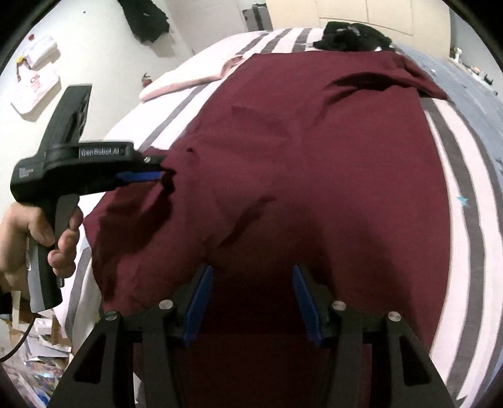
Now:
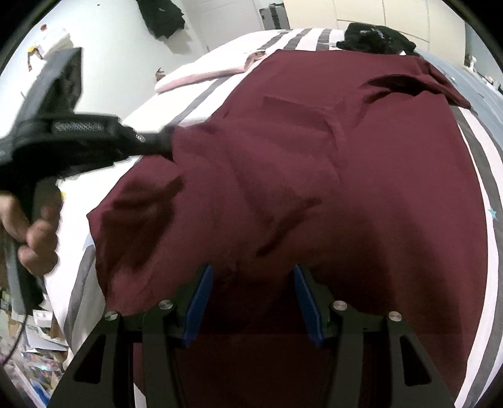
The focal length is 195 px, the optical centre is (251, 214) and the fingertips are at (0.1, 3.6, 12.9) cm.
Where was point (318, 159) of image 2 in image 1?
[275, 161]
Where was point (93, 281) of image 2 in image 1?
[90, 280]
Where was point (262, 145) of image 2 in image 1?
[228, 152]
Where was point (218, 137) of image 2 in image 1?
[190, 148]
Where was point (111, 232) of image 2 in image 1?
[105, 235]
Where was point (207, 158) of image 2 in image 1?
[183, 165]
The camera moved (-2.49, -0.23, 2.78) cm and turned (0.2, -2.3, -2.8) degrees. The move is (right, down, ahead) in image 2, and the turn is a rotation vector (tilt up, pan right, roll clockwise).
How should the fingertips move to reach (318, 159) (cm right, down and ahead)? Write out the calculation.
Same point in image 1: (275, 161)
Lens distortion: too large to triangulate
Depth ≈ 15.5 cm
Right of the camera ≈ 5.7 cm
Down from the camera ≈ -4.8 cm
From the fingertips = (right, down, depth) - fingertips = (5.7, -4.8, 15.5) - (0.1, 3.6, 12.9) = (5.6, -8.4, 2.6) cm
Between the fingers? no
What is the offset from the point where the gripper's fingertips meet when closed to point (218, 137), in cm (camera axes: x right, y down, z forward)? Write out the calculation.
Same point in image 1: (190, 148)
Lens distortion: too large to triangulate
Depth ≈ 20.1 cm
Right of the camera ≈ -3.7 cm
Down from the camera ≈ -8.6 cm
From the fingertips = (right, down, depth) - fingertips = (-3.7, -8.6, 20.1) - (0.1, 3.6, 12.9) = (-3.8, -12.2, 7.2) cm
Between the fingers? no
